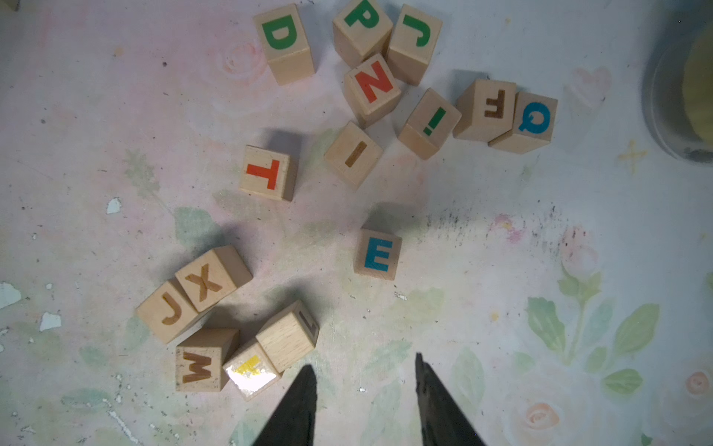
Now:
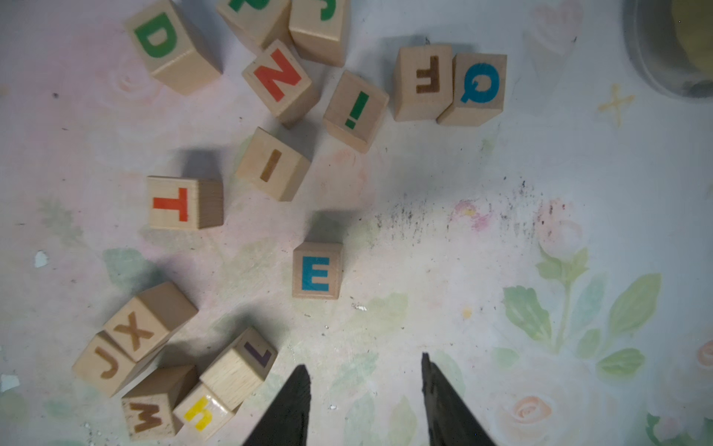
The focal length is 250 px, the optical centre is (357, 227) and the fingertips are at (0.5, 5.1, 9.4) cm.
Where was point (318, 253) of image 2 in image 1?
[383, 236]
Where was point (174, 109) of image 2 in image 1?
[267, 94]
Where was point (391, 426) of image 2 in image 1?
[413, 415]
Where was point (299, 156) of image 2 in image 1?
[380, 150]
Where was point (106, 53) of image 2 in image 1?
[218, 38]
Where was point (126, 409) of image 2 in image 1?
[179, 357]
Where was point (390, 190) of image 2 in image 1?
[442, 195]
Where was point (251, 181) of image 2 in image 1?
[330, 165]
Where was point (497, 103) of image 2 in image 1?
[547, 136]
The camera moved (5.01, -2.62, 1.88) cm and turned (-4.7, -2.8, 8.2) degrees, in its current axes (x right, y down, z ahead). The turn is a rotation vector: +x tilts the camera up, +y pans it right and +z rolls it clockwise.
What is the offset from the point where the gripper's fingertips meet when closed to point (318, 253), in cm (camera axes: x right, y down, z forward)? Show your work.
In image 1: (383, 236)
Lens distortion: small
Corrected for the turn = (383, 236) rotated by (4.7, 2.8, -8.2) degrees = (395, 211)
Disparity in x = 395 - 318 = 77 px
Pixels from centre = 395 - 357 = 38 px
Depth = (focal length · move right - pixels from centre · move ahead) / disparity = (250 · 5.01 - 38 · 1.88) / 77 = (1252.5 - 71.44) / 77 = 1181.06 / 77 = 15.3 cm
Right of the camera = (x - centre x) · depth / focal length = (318 - 357) · 15.3 / 250 = -2.4 cm
Down from the camera = (y - centre y) · depth / focal length = (253 - 227) · 15.3 / 250 = 1.6 cm
Offset = (right, down, depth) - fingertips = (-2.4, 1.6, 15.3) - (0.5, 5.1, 9.4) = (-2.9, -3.5, 5.9) cm
Is that point where the fingertips would close? no
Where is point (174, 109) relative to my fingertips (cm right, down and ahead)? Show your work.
In image 1: (267, 94)
Lens distortion: small
Corrected for the turn = (267, 94) rotated by (4.7, 2.8, -8.2) degrees = (257, 83)
Disparity in x = 257 - 174 = 83 px
Pixels from centre = 257 - 357 = -100 px
Depth = (focal length · move right - pixels from centre · move ahead) / disparity = (250 · 5.01 - (-100) · 1.88) / 83 = (1252.5 - (-188)) / 83 = 1440.5 / 83 = 17.4 cm
Right of the camera ≈ -12.8 cm
Down from the camera ≈ -7.7 cm
Offset = (right, down, depth) - fingertips = (-12.8, -7.7, 17.4) - (0.5, 5.1, 9.4) = (-13.3, -12.8, 8.0) cm
Is that point where the fingertips would close? no
